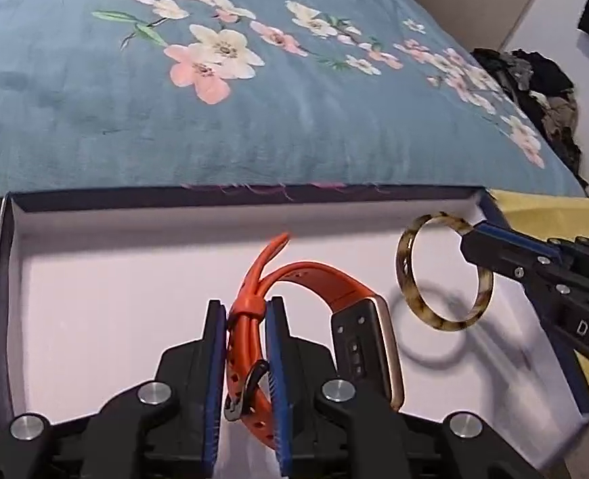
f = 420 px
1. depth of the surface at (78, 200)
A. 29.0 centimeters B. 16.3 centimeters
B
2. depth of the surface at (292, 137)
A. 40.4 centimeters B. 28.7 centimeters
A
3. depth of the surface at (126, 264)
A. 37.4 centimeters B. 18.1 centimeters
B
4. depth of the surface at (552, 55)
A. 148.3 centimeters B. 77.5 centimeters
A
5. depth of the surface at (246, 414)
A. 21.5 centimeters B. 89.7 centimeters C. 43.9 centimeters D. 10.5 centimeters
D
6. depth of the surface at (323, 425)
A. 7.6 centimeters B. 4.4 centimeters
A
